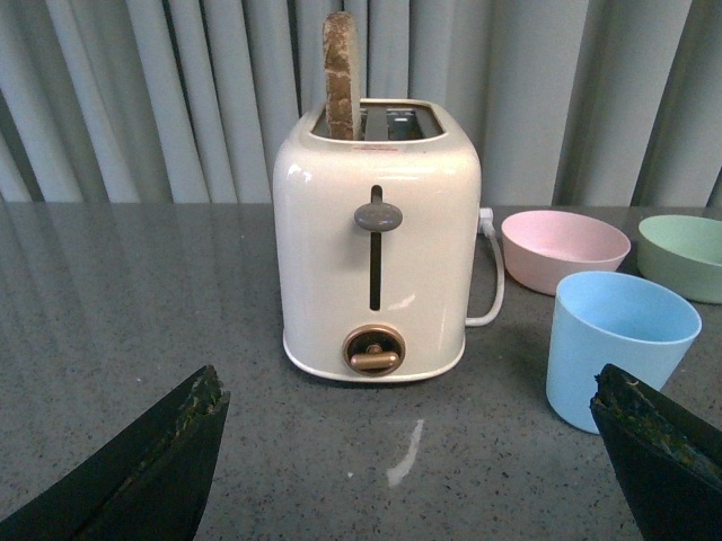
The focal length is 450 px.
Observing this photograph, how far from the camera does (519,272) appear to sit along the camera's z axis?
425mm

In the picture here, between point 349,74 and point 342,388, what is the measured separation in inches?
8.24

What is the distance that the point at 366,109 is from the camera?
0.40m

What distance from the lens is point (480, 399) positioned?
0.30 metres

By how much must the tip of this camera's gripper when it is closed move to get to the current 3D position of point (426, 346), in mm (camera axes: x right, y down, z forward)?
(34, 23, 187)

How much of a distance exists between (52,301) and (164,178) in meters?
0.28

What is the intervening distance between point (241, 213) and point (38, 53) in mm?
310

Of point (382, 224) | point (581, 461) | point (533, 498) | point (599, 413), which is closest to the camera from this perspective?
point (599, 413)

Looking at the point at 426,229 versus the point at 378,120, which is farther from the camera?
the point at 378,120

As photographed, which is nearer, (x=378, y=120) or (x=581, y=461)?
(x=581, y=461)

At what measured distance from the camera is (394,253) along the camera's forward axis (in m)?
0.25

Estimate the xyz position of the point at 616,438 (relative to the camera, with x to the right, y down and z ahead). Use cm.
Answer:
(5.2, 3.3, 9.0)

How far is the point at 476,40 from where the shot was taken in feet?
1.78

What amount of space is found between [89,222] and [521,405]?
1.809 ft

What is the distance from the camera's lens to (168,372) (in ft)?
1.07

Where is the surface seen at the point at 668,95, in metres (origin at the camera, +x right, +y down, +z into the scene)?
(0.393, -0.232, 0.569)

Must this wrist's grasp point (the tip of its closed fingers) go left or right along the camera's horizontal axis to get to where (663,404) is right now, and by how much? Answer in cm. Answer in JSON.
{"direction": "right", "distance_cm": 4.7}

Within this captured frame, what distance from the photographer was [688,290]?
0.41 metres

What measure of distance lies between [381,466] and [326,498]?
37mm

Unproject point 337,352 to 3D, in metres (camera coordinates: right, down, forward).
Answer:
(-0.014, 0.047, 0.285)

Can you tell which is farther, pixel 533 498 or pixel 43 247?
pixel 43 247

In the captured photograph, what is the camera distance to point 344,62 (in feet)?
0.95

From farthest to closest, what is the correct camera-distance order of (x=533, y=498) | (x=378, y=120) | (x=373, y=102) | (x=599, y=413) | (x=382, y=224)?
(x=373, y=102), (x=378, y=120), (x=533, y=498), (x=382, y=224), (x=599, y=413)

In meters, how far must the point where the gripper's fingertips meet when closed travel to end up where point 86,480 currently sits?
0.06

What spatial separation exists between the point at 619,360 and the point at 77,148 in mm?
686

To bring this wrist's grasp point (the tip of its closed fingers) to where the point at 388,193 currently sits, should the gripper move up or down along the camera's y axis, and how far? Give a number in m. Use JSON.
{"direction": "up", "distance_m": 0.065}

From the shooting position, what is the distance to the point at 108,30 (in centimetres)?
53.0
